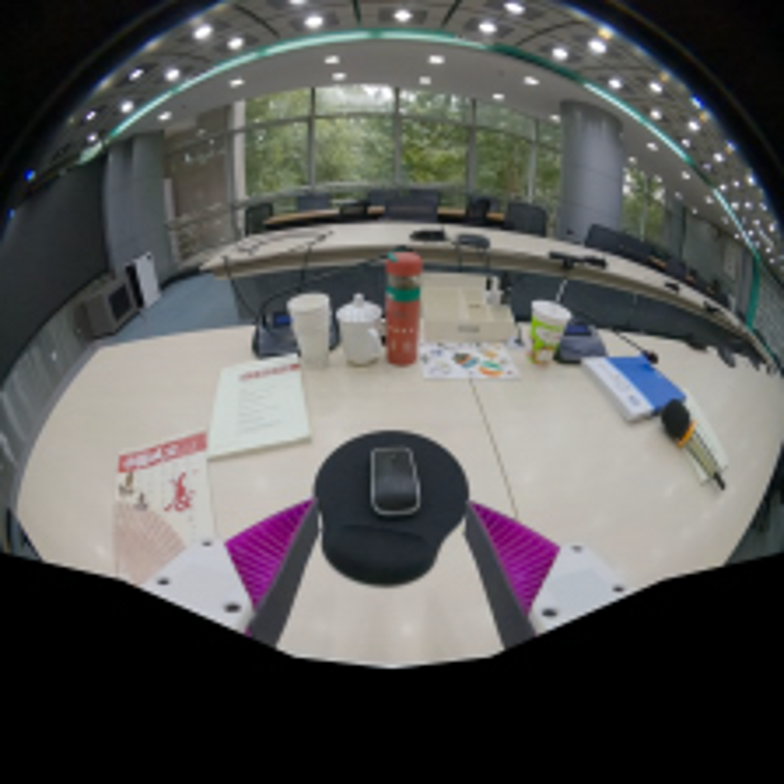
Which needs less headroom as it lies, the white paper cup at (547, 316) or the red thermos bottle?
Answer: the white paper cup
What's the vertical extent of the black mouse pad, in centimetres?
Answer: about 1.8cm
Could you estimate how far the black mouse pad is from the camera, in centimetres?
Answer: about 32.3cm
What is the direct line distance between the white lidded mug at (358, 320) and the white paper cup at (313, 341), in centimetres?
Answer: about 9.9cm
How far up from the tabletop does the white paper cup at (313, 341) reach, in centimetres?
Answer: about 9.5cm
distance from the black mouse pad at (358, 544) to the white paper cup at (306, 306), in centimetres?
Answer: about 41.7cm
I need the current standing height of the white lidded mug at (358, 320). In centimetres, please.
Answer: about 12.2cm
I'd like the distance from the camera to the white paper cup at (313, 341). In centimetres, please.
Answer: about 57.9cm
